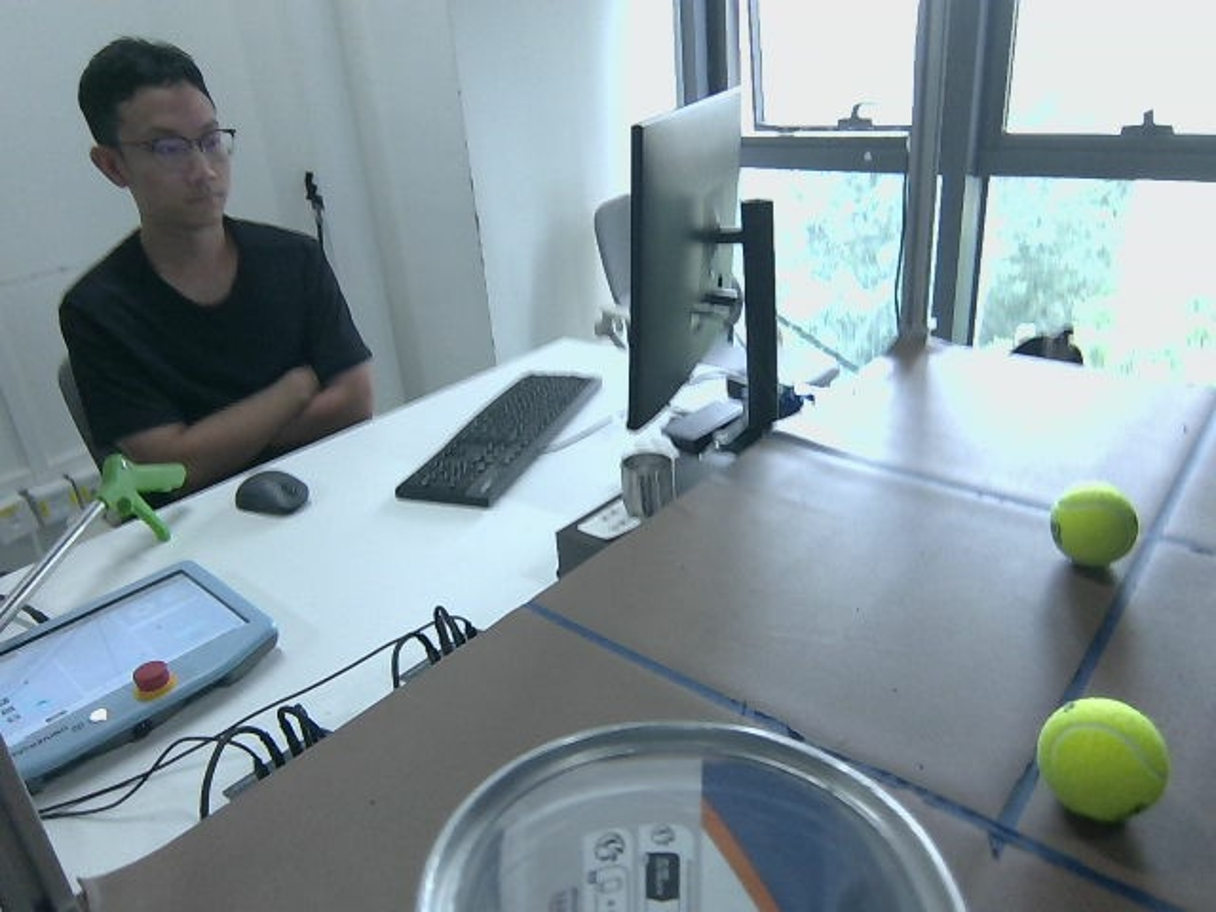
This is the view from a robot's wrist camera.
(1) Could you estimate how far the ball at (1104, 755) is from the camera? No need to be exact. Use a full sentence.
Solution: From the look of it, the ball at (1104, 755) is 49 cm from the camera.
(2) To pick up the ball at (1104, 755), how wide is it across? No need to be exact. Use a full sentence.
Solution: The ball at (1104, 755) is roughly 7 cm across.
